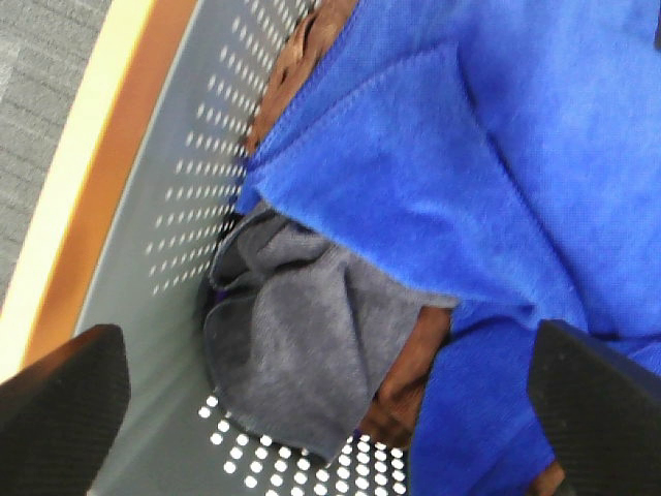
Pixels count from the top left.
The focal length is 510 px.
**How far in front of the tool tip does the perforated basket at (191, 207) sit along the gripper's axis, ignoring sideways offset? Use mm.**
96mm

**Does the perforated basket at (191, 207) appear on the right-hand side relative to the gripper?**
No

